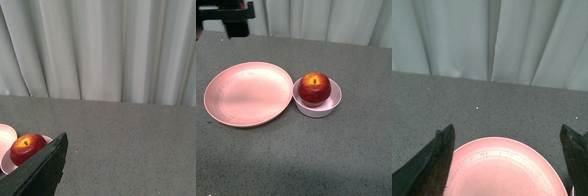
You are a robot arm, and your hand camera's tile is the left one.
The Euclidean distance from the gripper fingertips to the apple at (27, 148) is 0.328 meters.
